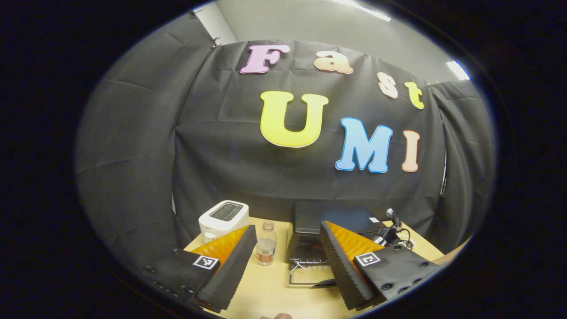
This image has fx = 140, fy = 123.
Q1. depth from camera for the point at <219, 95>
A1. approx. 66.1 cm

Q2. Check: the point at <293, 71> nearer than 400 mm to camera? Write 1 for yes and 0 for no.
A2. 0

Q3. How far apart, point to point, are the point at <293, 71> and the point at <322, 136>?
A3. approx. 47.6 cm

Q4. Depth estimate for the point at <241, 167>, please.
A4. approx. 69.5 cm

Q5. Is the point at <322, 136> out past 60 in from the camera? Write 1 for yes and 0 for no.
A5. 0

